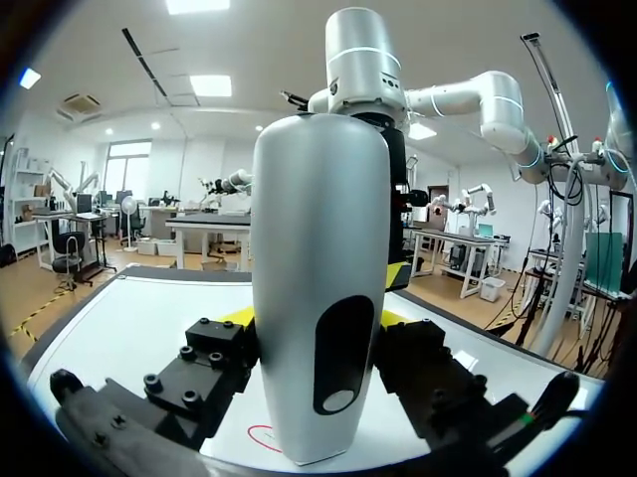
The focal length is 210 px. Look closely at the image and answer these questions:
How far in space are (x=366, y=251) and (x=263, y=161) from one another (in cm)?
5.2

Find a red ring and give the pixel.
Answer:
(261, 437)

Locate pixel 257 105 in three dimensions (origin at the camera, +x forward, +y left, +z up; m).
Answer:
(3.029, 1.036, 2.165)

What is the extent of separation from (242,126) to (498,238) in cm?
557.0

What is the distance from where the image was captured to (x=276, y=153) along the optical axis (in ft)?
0.239

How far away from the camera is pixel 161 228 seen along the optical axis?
2.998 meters

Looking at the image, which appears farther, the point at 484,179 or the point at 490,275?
the point at 484,179

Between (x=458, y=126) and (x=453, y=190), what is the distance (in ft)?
8.802

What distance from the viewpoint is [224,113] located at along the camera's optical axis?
311.5cm

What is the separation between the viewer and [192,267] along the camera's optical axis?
2.408 metres

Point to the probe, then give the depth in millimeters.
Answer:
(318,249), 71 millimeters

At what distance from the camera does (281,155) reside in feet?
0.236

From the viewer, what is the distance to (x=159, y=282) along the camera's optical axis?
32.0 centimetres

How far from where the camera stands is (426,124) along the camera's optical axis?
10.219 ft

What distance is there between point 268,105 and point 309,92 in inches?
32.66

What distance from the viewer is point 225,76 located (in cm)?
200.9

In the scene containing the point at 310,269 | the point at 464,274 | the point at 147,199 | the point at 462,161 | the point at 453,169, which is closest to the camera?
the point at 310,269

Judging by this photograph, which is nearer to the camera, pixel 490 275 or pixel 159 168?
pixel 490 275

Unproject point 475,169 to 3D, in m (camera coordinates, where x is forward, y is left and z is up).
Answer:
(4.293, -4.212, 1.681)
